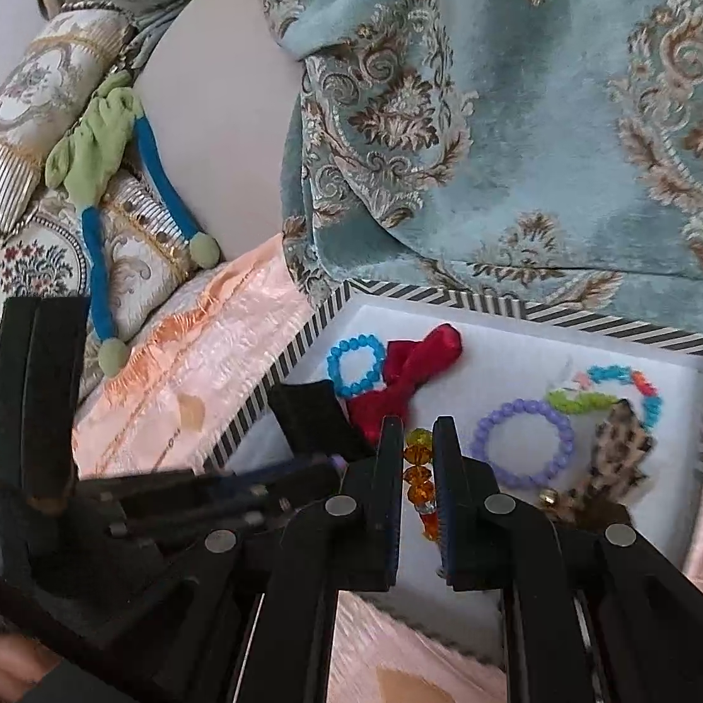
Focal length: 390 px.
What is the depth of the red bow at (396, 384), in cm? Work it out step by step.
True span ≈ 10.0 cm
Edge pixels: (360, 430), (444, 324)
Span in pixels = √((444 - 360)² + (430 - 324)²) = 135 px
Depth = focal length · true span / span in pixels = 390 · 10.0 / 135 = 28.9 cm
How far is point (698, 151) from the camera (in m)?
0.207
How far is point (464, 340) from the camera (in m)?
0.317
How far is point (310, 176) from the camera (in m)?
0.378
